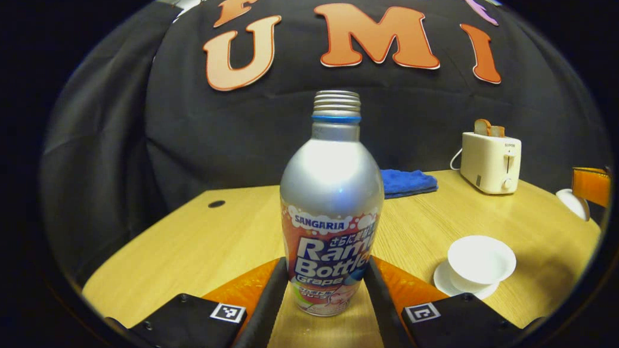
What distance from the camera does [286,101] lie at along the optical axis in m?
0.446

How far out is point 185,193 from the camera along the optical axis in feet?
1.891

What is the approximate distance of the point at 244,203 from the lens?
1.406ft

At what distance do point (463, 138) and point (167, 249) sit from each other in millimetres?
755

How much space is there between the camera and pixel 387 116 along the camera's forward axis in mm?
429

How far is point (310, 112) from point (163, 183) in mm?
589

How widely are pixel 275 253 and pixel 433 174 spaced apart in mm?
477

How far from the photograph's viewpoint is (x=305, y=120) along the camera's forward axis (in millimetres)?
460

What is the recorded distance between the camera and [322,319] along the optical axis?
123 mm

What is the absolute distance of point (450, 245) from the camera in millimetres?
181

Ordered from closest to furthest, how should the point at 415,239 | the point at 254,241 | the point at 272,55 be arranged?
the point at 415,239
the point at 254,241
the point at 272,55

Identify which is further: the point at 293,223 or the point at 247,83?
the point at 247,83

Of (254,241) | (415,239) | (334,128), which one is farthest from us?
(254,241)

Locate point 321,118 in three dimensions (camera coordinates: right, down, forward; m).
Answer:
(0.005, -0.030, 0.086)

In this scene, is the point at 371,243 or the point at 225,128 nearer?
the point at 371,243

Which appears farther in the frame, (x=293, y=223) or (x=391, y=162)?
(x=391, y=162)

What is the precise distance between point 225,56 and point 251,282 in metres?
0.629

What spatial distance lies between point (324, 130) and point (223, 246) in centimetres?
26.9

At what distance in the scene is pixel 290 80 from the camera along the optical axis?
1.394 ft

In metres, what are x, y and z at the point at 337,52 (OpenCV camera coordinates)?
(0.063, -0.345, 0.379)

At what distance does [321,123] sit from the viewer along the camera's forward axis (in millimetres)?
88

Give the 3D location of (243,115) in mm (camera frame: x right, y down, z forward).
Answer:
(-179, -178, 472)

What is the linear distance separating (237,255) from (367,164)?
0.789 ft
